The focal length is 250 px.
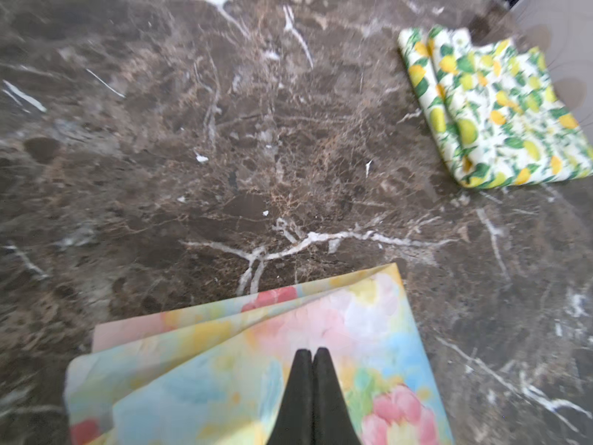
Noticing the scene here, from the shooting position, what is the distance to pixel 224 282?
0.160m

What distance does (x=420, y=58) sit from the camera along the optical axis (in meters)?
0.260

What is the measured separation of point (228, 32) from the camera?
0.220m

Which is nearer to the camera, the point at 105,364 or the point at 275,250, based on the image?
the point at 105,364

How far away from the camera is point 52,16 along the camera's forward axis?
18.1cm

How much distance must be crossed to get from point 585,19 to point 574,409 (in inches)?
21.38

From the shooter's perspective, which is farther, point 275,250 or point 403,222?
point 403,222

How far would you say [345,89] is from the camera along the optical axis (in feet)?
0.787

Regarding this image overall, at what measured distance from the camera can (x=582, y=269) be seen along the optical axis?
26.3cm

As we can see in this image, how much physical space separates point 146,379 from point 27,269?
3.32 inches

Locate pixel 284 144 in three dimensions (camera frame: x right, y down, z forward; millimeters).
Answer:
(-9, -59, 202)

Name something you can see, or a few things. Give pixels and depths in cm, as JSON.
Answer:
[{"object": "floral skirt", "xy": [228, 369], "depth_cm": 12.5}, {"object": "lemon skirt", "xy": [497, 111], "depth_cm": 27.4}]

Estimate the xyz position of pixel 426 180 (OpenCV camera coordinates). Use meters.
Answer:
(0.126, -0.038, 0.235)

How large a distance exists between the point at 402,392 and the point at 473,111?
9.45 inches

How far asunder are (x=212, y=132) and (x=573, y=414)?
376 millimetres

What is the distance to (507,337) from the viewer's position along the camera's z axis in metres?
0.208

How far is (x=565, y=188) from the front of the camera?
0.298 metres

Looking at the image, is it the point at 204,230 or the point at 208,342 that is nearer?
the point at 208,342
